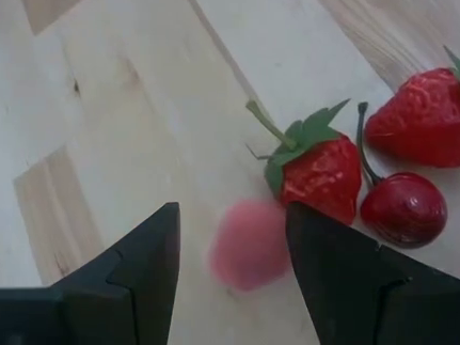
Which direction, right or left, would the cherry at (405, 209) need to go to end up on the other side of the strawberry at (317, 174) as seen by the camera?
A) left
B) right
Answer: A
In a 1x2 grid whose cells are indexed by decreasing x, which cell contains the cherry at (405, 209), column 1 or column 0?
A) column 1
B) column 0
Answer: B
